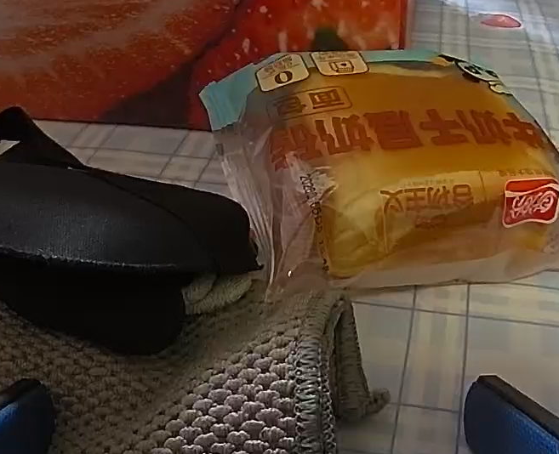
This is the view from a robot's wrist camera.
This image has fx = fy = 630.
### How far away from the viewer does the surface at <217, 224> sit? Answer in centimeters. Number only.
17

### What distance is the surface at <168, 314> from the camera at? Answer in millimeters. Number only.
152

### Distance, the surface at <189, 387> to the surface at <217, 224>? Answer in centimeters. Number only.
5

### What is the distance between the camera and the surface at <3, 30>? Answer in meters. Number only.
0.26

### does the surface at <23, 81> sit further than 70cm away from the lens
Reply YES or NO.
NO

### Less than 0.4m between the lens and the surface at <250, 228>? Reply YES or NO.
YES

